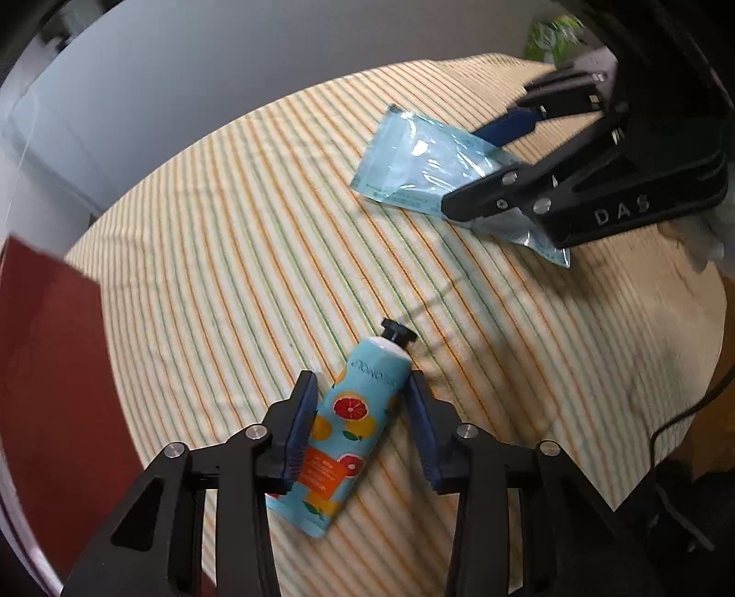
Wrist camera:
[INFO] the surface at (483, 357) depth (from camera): 12.3 cm.
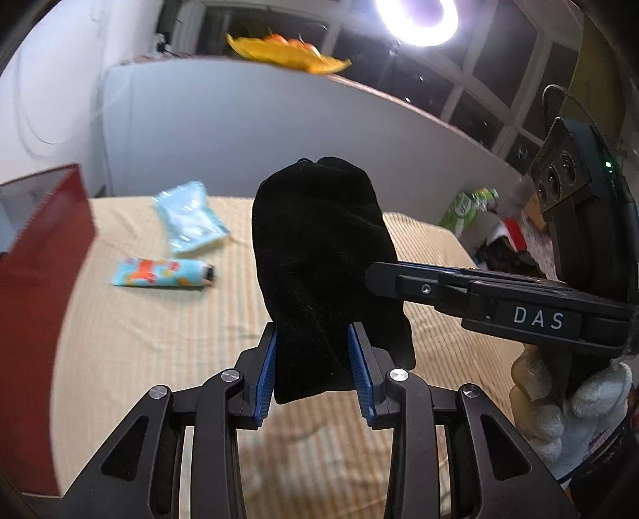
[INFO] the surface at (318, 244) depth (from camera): 14.2 cm.
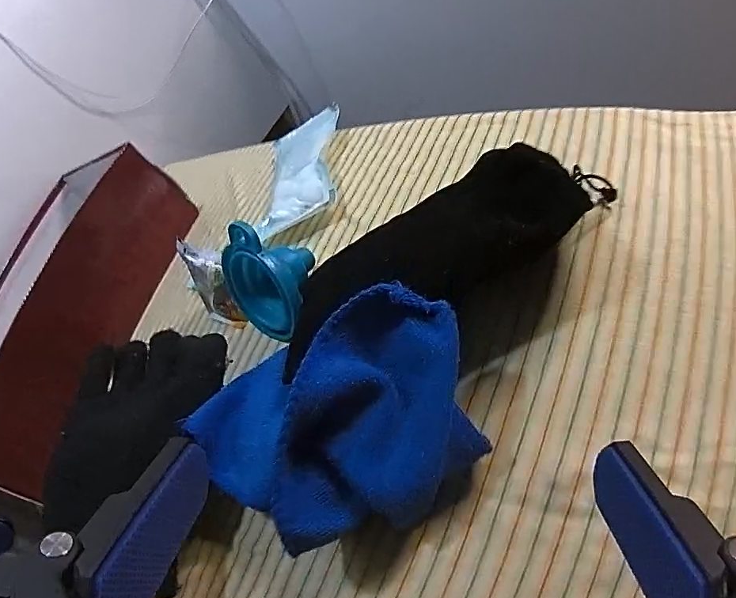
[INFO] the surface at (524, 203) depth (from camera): 20.3 cm.
